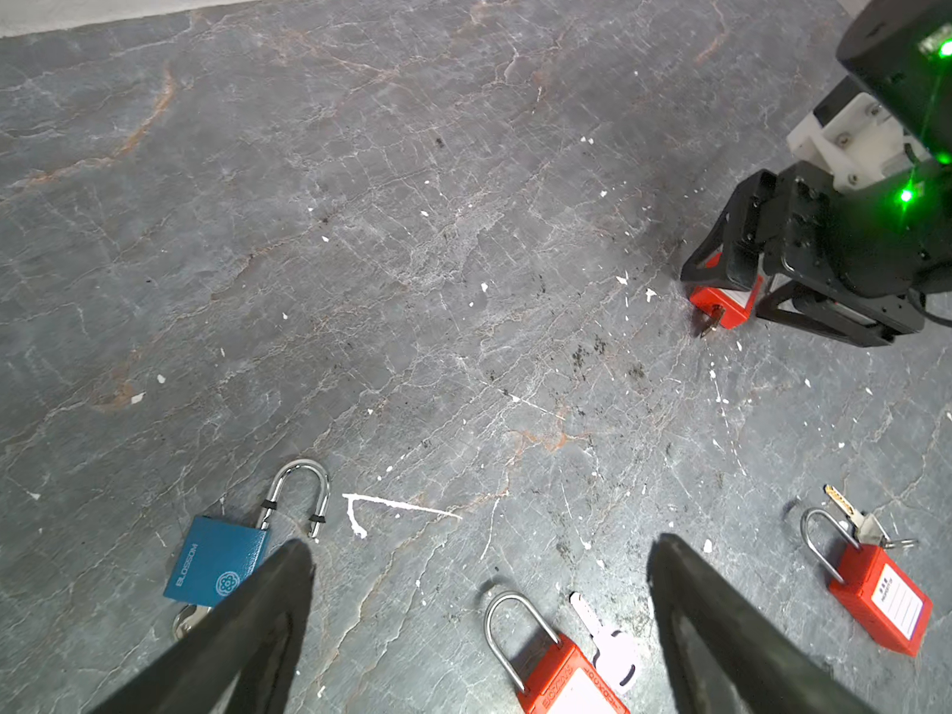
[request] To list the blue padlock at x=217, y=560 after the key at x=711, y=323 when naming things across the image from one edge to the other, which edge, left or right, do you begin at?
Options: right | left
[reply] right
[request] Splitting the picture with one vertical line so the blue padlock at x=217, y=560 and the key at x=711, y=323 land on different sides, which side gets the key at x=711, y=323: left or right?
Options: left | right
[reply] right
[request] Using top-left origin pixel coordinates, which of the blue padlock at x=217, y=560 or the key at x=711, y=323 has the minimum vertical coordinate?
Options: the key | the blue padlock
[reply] the key
